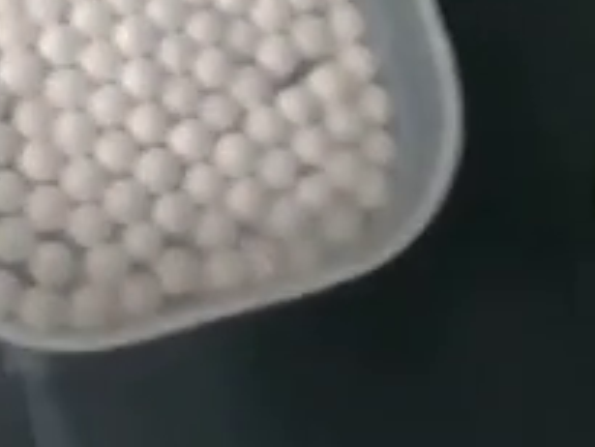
distance camera point (303, 358)
188 millimetres, roughly.
How far off is point (535, 288) from whoever took this picture?
209 millimetres or so.
How far back from the lens is point (590, 280)?
About 214 millimetres from the camera.
Tell me the distance from the viewpoint to point (579, 300).
The camera is 213 millimetres from point (579, 300).
From where this photo was taken, how far away is point (480, 384)?
Roughly 202 millimetres.
Quick one: depth of point (526, 123)?
That's 212 millimetres.
depth from camera for point (497, 163)
Approximately 209 millimetres.
